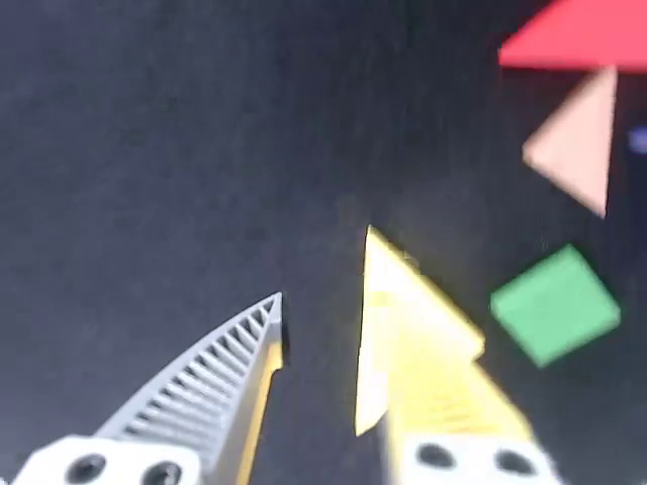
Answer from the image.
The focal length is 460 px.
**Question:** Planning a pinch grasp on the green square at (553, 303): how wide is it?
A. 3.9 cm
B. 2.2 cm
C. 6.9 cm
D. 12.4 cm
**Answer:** A

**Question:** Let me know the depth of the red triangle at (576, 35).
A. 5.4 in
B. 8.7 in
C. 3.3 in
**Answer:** A

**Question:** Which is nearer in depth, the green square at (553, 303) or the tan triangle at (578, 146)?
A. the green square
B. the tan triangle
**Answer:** B

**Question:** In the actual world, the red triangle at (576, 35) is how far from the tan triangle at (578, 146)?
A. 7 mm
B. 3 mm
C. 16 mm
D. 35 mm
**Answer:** D

